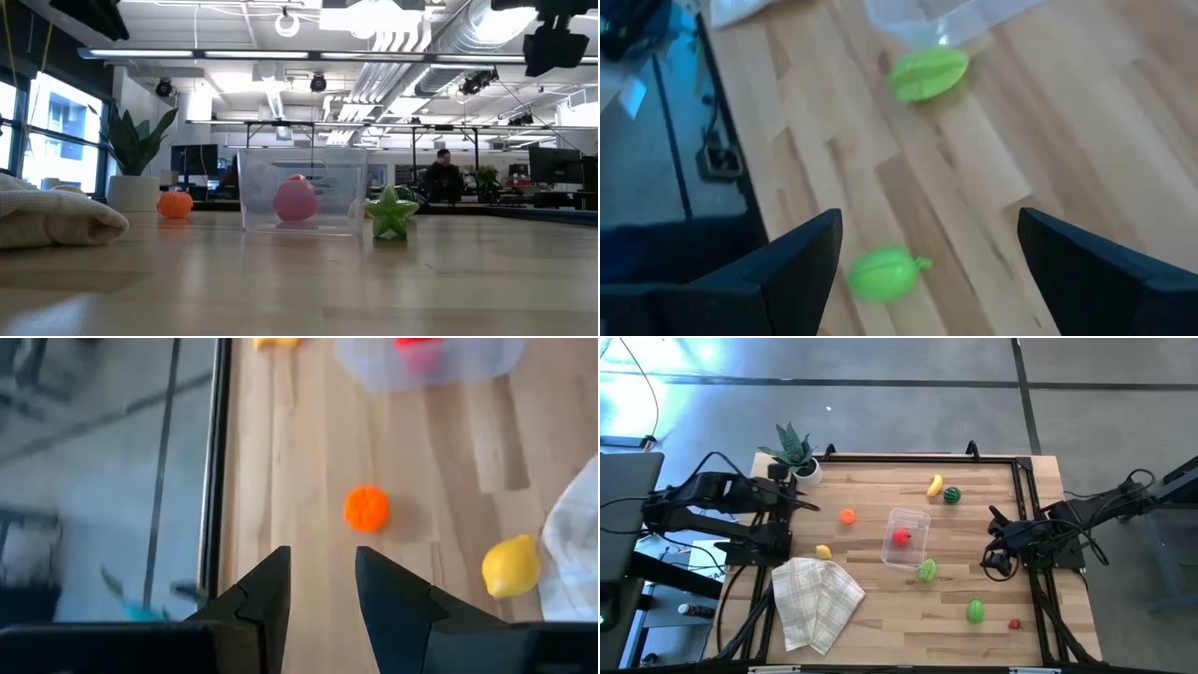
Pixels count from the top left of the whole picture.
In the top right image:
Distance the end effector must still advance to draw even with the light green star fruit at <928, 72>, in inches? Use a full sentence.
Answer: The along-axis distance from the fingertips to the light green star fruit at <928, 72> works out to 8.1 inches.
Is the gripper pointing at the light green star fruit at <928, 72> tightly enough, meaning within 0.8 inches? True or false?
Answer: false
